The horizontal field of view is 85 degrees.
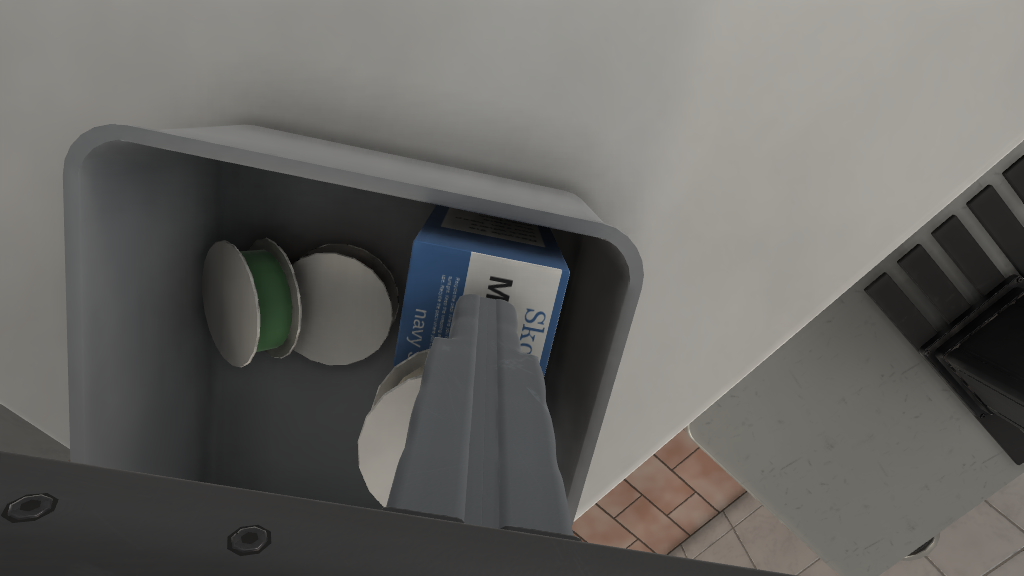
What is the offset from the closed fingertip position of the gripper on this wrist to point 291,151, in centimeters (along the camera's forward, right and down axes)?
(4.2, -8.7, -7.5)

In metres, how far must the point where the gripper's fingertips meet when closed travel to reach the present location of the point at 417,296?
0.03

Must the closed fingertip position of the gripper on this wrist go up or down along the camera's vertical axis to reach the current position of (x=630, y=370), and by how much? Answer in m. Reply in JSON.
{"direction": "down", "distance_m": 0.040}

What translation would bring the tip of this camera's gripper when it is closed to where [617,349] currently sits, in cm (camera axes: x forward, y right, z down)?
(3.0, 5.6, 1.1)

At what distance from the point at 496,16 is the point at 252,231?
18.8 centimetres

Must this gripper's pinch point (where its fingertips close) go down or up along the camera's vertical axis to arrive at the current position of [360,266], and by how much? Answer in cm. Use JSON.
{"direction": "up", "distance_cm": 2.7}

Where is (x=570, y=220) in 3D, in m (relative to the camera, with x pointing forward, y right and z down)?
(0.220, 0.023, -0.026)

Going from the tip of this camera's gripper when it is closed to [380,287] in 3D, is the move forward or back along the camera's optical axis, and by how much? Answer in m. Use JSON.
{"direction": "forward", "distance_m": 0.115}

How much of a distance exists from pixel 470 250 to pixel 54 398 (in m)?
0.34

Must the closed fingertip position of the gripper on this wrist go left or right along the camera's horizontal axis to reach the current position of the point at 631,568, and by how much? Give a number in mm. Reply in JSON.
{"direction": "right", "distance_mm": 27}

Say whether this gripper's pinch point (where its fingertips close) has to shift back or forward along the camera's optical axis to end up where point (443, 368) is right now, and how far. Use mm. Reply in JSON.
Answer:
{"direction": "back", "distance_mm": 67}

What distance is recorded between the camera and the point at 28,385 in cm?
36.5

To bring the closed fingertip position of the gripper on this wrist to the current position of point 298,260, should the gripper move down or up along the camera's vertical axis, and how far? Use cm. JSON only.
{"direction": "up", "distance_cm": 3.0}

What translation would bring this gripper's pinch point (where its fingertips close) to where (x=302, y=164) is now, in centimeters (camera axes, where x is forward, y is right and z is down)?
(0.3, -6.8, -6.1)

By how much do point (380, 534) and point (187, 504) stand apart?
24 millimetres

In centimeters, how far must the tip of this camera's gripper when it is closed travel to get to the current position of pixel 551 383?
15.4

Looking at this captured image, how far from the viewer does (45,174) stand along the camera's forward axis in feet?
1.07

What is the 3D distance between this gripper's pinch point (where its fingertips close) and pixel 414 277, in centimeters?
3.2

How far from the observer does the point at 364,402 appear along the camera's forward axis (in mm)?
372

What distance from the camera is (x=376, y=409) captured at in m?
0.20
